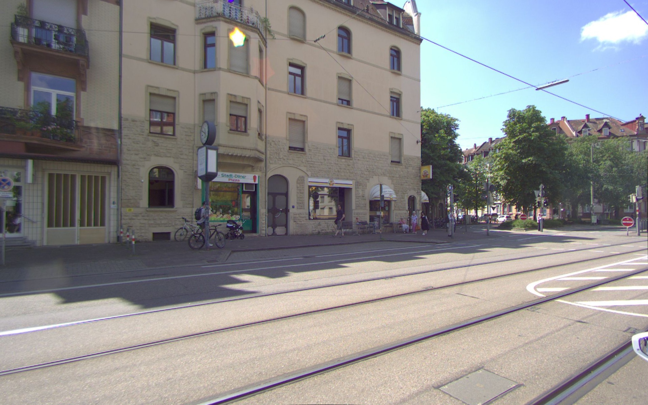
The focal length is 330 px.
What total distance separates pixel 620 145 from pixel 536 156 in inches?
1119

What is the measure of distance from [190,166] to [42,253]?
7.32 metres

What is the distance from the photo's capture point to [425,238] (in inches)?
753

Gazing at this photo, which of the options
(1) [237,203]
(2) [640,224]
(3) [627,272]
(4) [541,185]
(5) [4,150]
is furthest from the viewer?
(4) [541,185]

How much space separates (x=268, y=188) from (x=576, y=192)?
4982cm

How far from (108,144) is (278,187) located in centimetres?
899

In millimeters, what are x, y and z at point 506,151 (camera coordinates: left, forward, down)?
(-19571, 36136, -5559)

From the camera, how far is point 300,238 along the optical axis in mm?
17517

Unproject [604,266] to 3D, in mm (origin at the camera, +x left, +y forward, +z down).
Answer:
(-7352, 8792, 1552)

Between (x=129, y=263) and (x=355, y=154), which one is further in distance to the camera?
(x=355, y=154)

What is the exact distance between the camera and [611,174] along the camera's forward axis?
45.0 metres

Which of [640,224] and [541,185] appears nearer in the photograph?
[640,224]

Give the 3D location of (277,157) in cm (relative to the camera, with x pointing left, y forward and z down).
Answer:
(295, 2012, -278)

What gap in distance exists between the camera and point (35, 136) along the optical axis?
13.2 meters

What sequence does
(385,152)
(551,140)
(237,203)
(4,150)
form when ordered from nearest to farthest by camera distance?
1. (4,150)
2. (237,203)
3. (385,152)
4. (551,140)

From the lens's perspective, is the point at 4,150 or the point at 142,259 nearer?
the point at 142,259

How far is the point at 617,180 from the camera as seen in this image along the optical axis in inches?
1959

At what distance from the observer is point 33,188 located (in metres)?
13.8

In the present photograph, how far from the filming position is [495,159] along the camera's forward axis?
3912 centimetres

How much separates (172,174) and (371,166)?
13518 millimetres

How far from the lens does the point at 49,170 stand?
46.9 ft

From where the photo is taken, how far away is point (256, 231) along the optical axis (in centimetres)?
1920

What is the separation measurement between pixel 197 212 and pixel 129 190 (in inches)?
185
